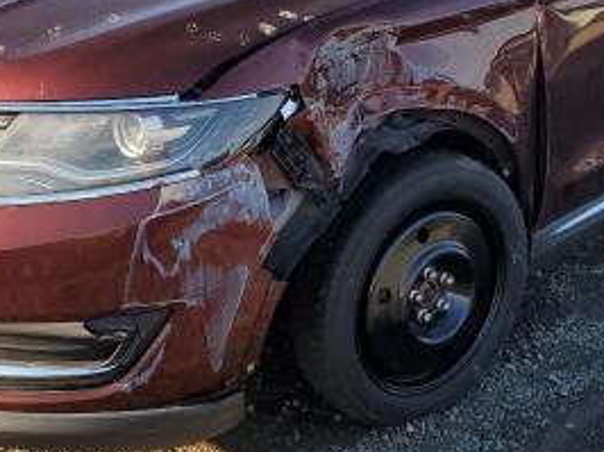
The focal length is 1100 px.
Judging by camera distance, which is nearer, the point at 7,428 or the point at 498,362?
the point at 7,428

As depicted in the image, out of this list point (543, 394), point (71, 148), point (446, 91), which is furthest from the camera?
point (543, 394)

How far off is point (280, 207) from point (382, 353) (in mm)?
623

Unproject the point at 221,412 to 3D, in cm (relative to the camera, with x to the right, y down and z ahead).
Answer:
(-18, 41, 249)

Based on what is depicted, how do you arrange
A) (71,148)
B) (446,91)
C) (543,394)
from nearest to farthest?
(71,148), (446,91), (543,394)

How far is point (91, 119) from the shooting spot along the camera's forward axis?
2265 mm

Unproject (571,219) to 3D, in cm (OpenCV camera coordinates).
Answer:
(83, -2, 339)

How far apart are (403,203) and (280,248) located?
0.39 meters

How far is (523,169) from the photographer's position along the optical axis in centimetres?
311

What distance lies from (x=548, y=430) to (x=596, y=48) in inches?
43.7

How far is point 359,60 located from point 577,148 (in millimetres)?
1032

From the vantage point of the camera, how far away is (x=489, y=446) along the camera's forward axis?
300cm

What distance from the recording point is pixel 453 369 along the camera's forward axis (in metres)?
3.10

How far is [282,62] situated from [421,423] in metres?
1.17

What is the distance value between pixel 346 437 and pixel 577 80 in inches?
47.9

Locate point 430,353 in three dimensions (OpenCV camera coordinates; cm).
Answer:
(35, 34, 301)

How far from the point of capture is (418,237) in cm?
286

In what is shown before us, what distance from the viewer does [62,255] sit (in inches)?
88.6

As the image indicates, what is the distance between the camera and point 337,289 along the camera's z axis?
261 centimetres

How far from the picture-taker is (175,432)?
2.44m

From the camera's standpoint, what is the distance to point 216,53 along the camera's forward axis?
7.74 ft

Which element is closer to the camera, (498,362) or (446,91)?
(446,91)

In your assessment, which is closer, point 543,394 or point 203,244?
point 203,244
